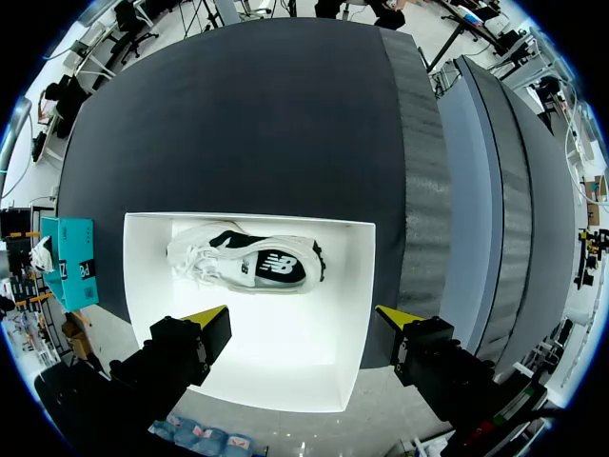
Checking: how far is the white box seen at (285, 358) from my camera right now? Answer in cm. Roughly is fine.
~37 cm
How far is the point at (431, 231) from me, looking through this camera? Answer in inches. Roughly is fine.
~14 in
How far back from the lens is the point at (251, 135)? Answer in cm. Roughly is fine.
~36 cm
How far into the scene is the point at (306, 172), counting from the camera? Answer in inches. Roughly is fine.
~14 in
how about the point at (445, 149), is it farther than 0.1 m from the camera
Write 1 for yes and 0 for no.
1
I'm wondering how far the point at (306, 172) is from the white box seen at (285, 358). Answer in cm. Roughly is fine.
~38 cm
